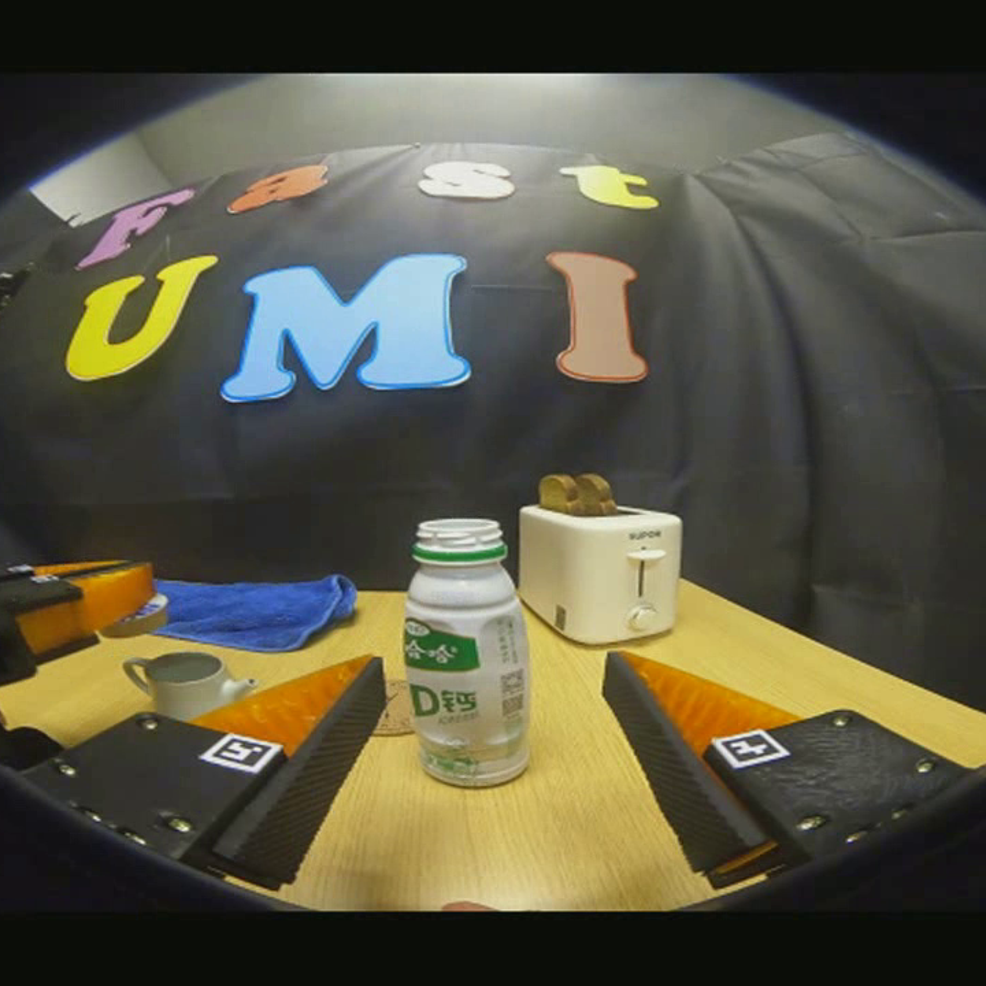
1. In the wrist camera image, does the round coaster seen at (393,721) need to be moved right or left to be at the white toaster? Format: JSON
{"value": "right"}
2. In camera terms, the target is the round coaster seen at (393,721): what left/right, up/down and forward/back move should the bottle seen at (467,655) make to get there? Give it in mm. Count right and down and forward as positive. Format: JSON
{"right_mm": -54, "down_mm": 97, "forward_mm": 89}
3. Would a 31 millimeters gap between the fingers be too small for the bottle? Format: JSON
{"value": true}
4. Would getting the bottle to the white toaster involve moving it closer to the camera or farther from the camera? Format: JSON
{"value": "farther"}
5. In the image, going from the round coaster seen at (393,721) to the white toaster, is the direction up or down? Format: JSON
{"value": "up"}
